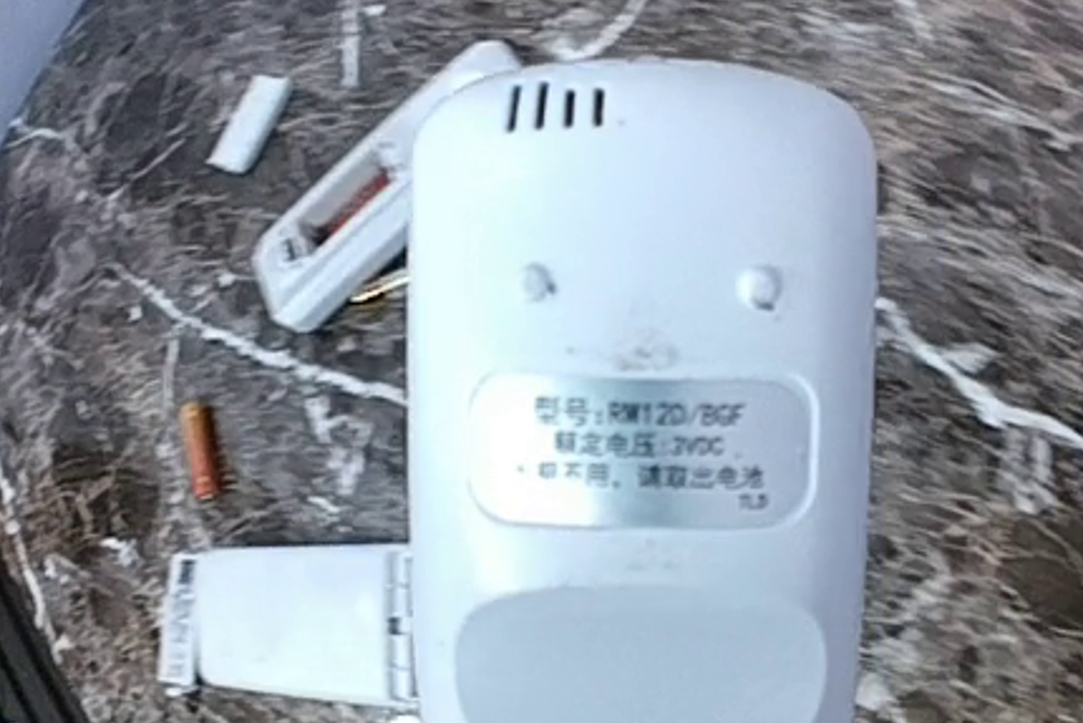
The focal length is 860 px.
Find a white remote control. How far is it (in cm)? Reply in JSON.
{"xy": [646, 235], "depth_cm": 6.8}
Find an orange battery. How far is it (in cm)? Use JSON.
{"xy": [197, 432], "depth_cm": 33.1}
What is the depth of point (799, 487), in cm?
6.9
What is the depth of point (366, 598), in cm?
26.9
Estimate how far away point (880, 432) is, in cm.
23.3
